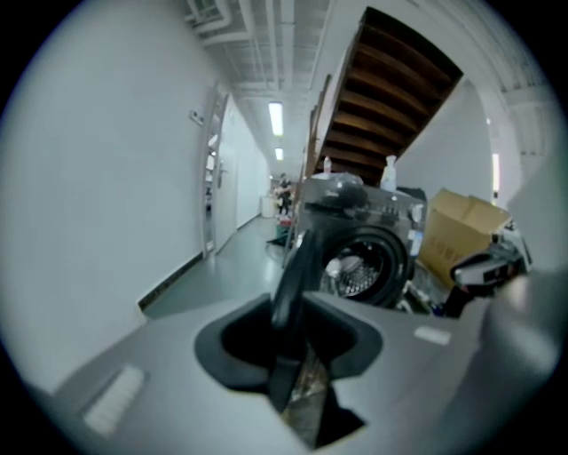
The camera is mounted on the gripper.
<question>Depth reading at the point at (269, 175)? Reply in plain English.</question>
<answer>The camera is 13 feet from the point at (269, 175).</answer>
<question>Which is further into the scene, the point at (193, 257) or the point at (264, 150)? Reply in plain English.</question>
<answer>The point at (264, 150) is further away.</answer>
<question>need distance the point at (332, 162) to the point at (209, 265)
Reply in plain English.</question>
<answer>About 7 feet, straight-line.</answer>
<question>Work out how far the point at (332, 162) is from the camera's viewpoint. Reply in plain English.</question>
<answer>7 feet from the camera.</answer>
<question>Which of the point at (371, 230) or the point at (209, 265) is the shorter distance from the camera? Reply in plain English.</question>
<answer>Looks like the point at (371, 230).</answer>
